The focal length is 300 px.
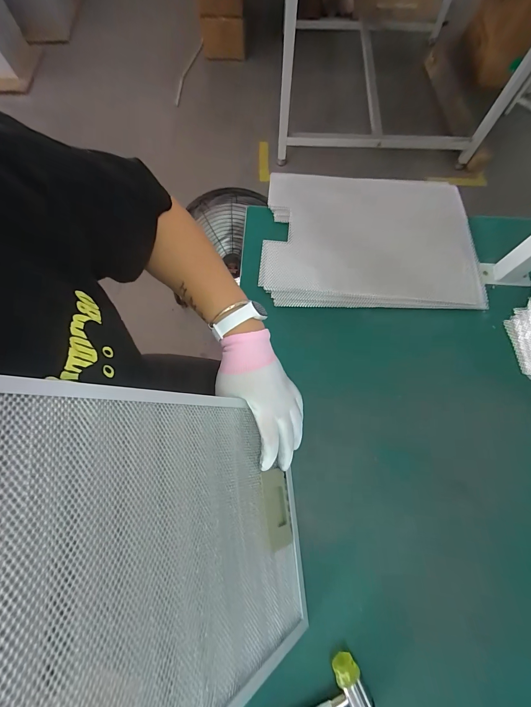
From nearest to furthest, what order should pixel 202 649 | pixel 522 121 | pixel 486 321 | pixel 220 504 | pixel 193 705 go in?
pixel 193 705 < pixel 202 649 < pixel 220 504 < pixel 486 321 < pixel 522 121

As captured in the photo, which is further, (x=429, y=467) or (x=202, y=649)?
(x=429, y=467)

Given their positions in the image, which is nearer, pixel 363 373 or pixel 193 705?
pixel 193 705

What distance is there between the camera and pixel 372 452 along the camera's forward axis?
42.5cm

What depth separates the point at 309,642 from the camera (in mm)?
349

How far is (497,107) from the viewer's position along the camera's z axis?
51.16 inches

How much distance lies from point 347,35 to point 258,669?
2425 millimetres

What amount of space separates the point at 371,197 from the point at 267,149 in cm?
135.4

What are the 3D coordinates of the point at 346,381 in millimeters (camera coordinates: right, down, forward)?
(118, 41, 444)

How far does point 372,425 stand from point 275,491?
170 mm

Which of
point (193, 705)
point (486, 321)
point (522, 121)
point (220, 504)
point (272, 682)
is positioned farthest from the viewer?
point (522, 121)

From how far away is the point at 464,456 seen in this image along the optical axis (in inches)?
16.24

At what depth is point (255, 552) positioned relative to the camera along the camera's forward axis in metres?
0.319

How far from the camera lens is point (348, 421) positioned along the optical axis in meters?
0.438

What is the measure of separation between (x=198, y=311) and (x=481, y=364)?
41.0 centimetres

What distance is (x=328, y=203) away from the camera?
0.519 m

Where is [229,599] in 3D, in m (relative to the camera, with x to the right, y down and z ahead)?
(-0.032, 0.223, 0.274)

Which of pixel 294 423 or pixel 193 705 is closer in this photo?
pixel 193 705

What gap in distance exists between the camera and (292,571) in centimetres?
35.1

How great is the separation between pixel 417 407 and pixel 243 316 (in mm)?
282

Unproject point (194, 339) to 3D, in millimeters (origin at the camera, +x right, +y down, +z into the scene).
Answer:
(-306, -62, 1295)

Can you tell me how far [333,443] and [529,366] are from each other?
1.013ft

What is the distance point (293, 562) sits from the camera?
35.6 cm
